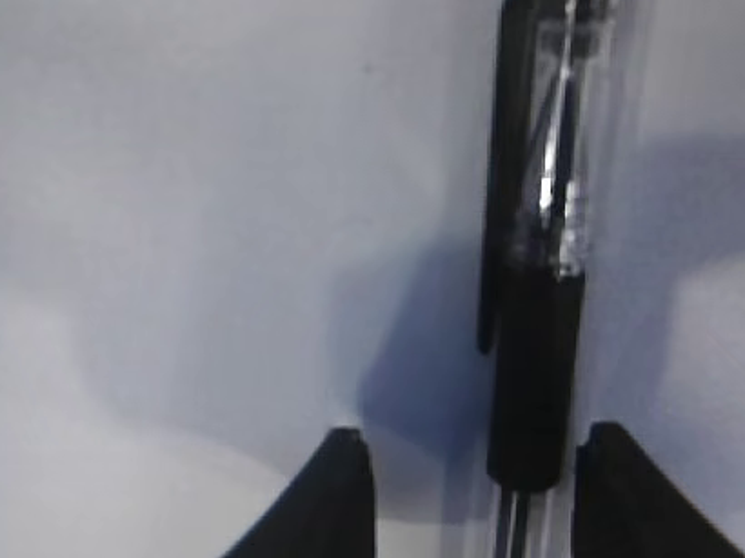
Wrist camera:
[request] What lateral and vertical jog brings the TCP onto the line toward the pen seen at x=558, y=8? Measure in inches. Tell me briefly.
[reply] It needs 0 inches to the right and 2 inches up.
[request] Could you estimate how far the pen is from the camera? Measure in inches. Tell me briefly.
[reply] 4 inches, roughly.
